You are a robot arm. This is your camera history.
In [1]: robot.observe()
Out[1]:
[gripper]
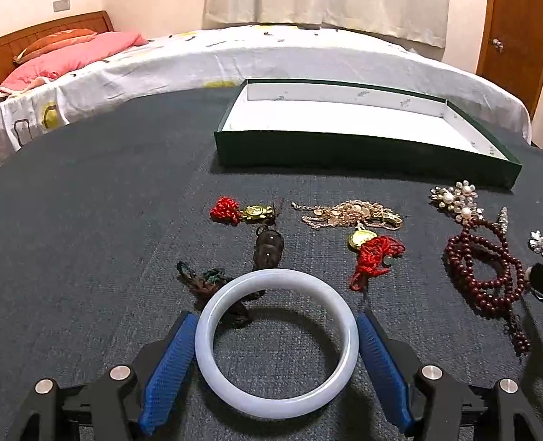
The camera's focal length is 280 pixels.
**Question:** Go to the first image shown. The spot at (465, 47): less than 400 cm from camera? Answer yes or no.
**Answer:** yes

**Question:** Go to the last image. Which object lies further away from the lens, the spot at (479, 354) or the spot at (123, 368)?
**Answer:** the spot at (479, 354)

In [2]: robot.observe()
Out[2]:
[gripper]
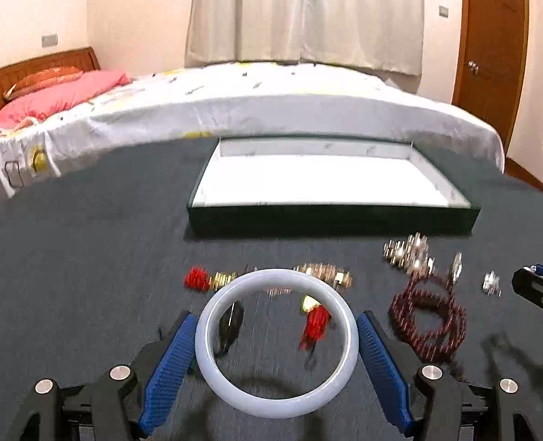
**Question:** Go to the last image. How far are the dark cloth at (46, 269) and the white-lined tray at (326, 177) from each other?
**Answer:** ~37 cm

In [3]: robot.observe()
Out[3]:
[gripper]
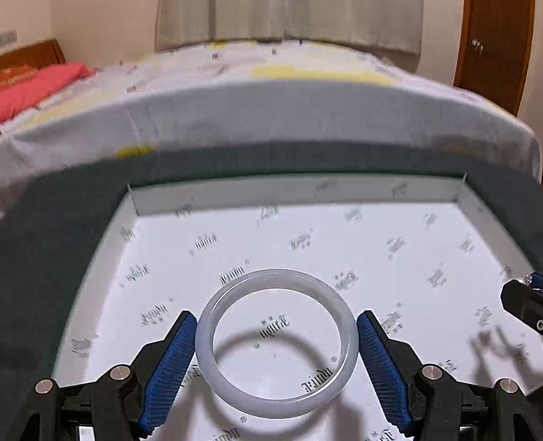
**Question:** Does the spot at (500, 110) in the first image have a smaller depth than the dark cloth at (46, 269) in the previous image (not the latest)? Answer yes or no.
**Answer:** no

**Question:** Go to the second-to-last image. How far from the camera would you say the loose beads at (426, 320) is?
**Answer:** ~19 cm

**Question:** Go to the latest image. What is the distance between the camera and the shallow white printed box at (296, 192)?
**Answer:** ~24 cm

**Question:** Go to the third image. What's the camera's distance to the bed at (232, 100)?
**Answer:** ~40 cm

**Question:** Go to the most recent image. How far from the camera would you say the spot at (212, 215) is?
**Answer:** ~24 cm

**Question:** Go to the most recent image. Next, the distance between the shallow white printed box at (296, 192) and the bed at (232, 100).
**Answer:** ~24 cm

